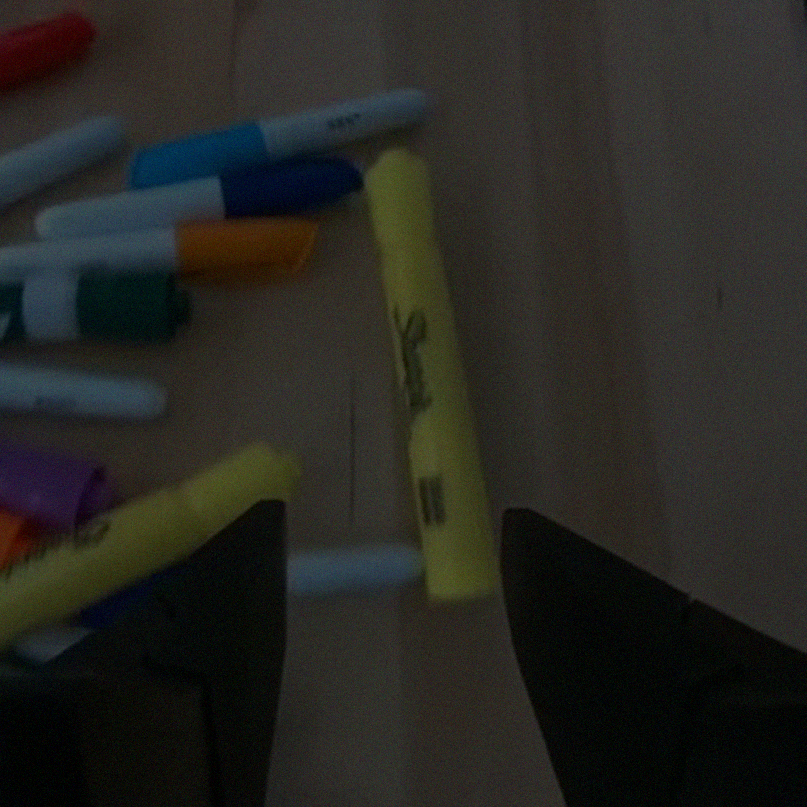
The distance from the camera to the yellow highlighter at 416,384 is 18 cm.
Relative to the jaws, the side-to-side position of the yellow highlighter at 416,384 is 1 cm right.
